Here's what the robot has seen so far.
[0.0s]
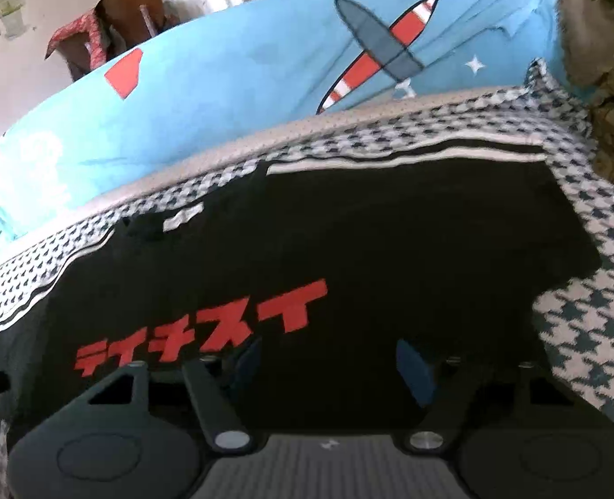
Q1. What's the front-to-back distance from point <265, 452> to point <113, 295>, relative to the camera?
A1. approx. 0.200 m

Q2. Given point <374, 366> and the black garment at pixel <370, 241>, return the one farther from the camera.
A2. the black garment at pixel <370, 241>

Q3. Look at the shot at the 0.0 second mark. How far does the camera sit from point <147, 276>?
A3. approx. 0.252 m

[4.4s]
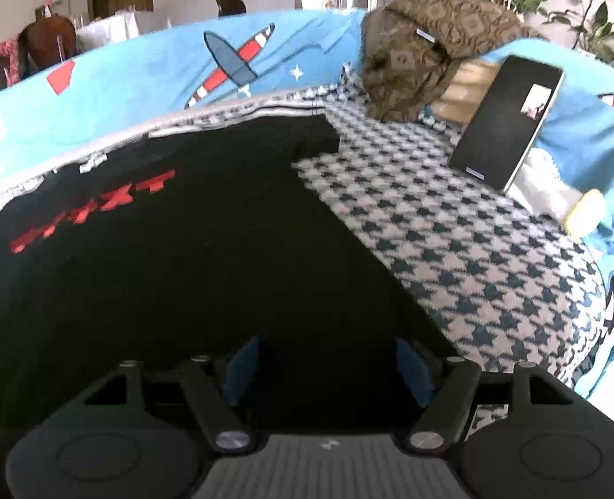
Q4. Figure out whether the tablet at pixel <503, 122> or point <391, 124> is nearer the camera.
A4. the tablet at pixel <503, 122>

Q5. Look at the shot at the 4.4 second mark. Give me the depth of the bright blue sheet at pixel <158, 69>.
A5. approx. 0.453 m

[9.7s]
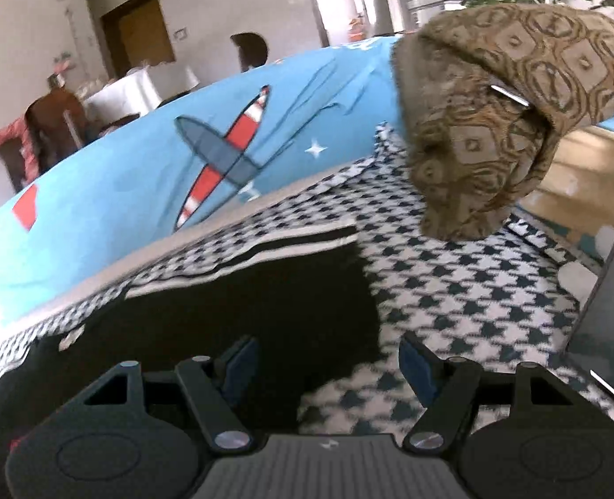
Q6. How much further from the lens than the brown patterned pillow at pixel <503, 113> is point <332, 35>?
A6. approx. 3.113 m

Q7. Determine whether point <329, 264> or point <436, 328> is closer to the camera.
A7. point <436, 328>

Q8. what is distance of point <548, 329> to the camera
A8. approx. 0.167 m

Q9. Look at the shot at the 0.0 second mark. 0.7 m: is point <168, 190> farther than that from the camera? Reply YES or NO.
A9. NO

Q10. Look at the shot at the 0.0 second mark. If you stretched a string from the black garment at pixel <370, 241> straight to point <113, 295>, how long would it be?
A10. approx. 0.220 m

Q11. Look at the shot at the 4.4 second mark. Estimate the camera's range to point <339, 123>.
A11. approx. 0.416 m

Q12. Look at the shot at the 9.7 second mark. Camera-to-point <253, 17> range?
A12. approx. 3.008 m

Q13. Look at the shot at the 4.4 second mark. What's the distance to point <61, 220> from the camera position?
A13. approx. 0.285 m

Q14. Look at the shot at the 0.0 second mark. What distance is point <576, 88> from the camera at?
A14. approx. 0.250 m

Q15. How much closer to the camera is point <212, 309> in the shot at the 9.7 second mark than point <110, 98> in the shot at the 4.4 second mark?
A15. 0.172 m

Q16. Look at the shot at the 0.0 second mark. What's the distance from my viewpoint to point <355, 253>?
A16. approx. 0.212 m

